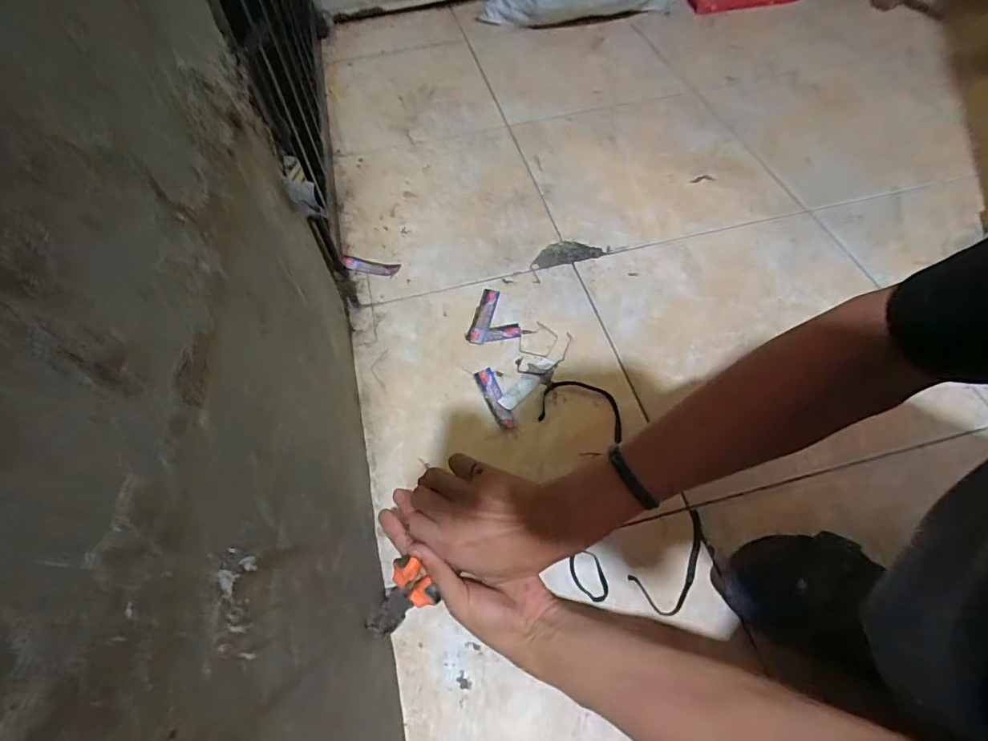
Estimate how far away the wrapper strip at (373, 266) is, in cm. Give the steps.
Edges: (341, 261), (399, 271)
Physical size ≈ 9.2 cm
Apparent size = sqrt((399 - 341)^2 + (271 - 261)^2) = 59 px
Focal length ≈ 490 px
Distance = focal length * physical size / apparent size = 490 * 9.2 / 59 = 76.4 cm
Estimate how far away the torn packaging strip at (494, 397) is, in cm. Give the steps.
Edges: (481, 370), (508, 429)
Physical size ≈ 8.4 cm
Apparent size = sqrt((508 - 481)^2 + (429 - 370)^2) = 65 px
Distance = focal length * physical size / apparent size = 490 * 8.4 / 65 = 63.3 cm
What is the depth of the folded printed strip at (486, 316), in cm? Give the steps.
Edges: (466, 334), (521, 334)
Physical size ≈ 8.0 cm
Apparent size = 521 - 466 = 55 px
Distance = focal length * physical size / apparent size = 490 * 8.0 / 55 = 71.3 cm
